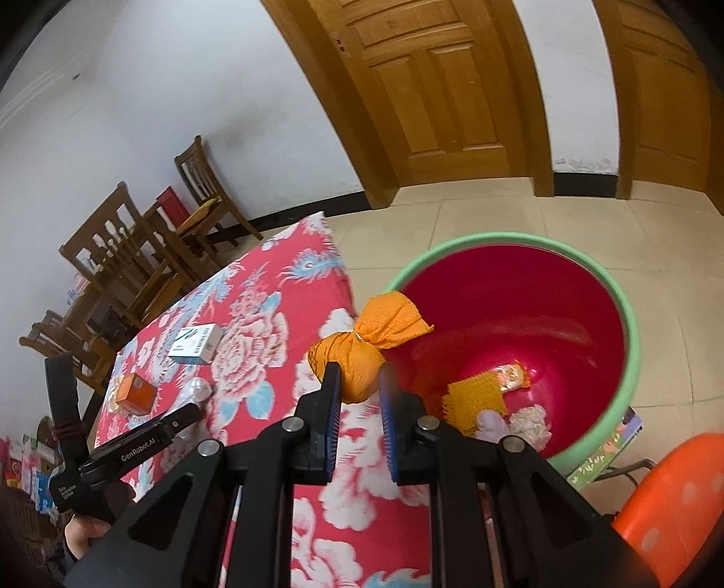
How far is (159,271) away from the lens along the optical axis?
41.11 inches

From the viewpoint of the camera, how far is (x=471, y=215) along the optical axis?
1.156m

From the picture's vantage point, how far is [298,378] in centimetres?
22.6

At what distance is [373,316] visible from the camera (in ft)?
0.467

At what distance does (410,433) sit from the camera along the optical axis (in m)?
0.077

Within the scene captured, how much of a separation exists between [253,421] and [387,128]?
1.513 meters

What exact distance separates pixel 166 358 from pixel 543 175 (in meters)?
1.432

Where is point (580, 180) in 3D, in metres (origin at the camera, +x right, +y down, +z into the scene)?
(0.995, -0.540, 0.870)

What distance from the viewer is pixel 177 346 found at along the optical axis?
31.7 cm

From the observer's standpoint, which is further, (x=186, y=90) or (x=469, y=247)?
(x=186, y=90)

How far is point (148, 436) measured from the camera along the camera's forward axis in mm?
139

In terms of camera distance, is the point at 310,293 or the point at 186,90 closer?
the point at 310,293

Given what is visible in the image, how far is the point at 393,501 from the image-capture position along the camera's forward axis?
0.132m

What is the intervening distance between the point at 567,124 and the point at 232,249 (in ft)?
7.698

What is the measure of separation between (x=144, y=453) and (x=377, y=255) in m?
1.178

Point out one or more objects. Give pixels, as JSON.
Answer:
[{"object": "orange plastic stool", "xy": [670, 493]}]

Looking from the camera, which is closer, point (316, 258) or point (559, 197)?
point (316, 258)

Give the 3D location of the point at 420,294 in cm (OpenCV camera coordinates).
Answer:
(6.7, -0.6, 29.9)
